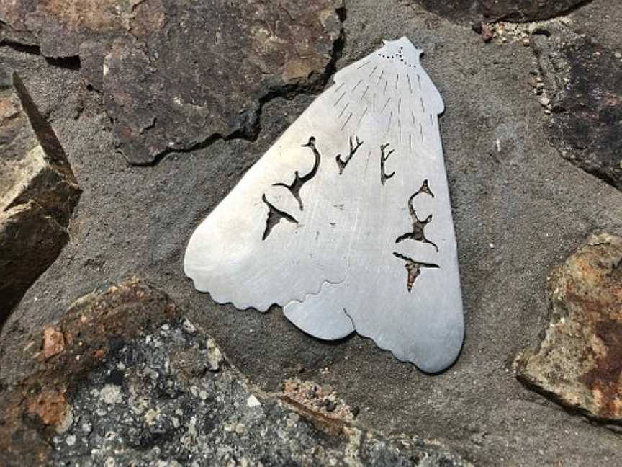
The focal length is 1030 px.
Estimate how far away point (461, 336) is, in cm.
48.8
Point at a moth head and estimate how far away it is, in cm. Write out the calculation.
Location: (401, 52)
Opposite edges: (382, 47), (419, 57)
Size in the image = sqrt((419 - 382)^2 + (57 - 47)^2) = 38 px
True size ≈ 1.9 cm
Distance from the camera = focal length * true size / size in the image = 1030 * 1.9 / 38 = 51.5 cm
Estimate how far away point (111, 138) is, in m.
0.494
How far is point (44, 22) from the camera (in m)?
0.499
